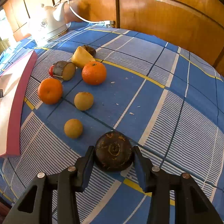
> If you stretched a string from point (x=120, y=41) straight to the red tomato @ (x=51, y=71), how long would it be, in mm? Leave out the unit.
190
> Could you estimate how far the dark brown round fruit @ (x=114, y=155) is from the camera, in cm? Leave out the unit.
9.7
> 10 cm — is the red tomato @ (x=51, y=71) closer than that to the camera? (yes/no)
No.
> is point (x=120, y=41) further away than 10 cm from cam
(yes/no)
Yes.
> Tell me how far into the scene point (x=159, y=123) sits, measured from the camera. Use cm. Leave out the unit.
13.4
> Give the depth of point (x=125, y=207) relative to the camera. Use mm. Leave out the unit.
84
